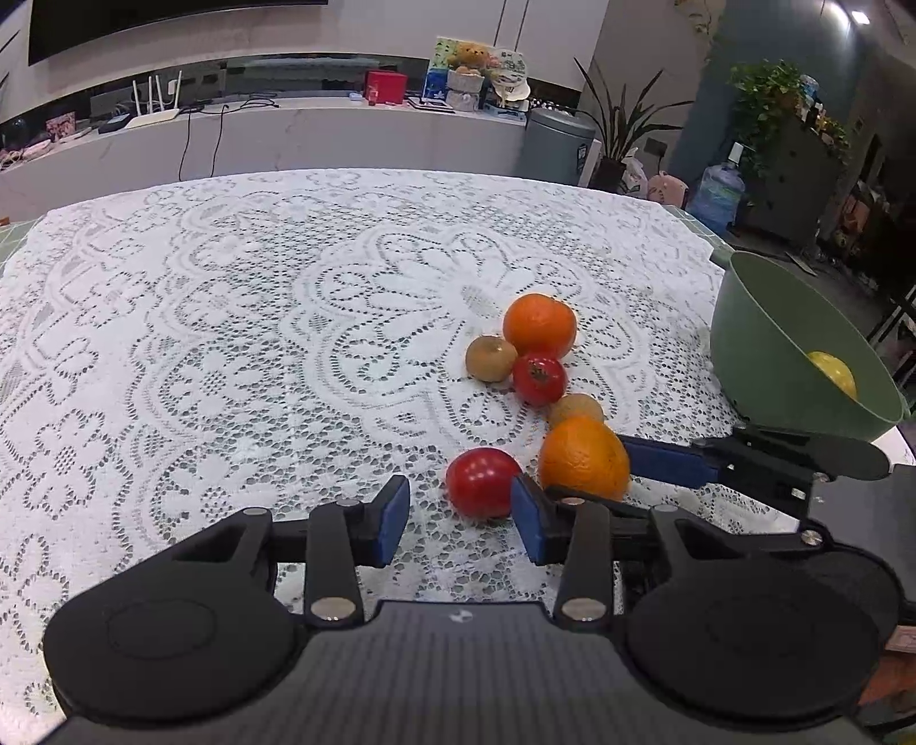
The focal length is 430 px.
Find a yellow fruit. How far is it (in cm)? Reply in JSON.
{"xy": [573, 404], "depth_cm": 21.3}
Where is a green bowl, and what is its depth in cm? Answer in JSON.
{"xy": [761, 350], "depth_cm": 22.2}
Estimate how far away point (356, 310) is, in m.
0.268
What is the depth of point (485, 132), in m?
1.423
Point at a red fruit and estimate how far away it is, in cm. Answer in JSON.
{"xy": [478, 477], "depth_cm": 17.0}
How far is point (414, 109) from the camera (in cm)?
131.0
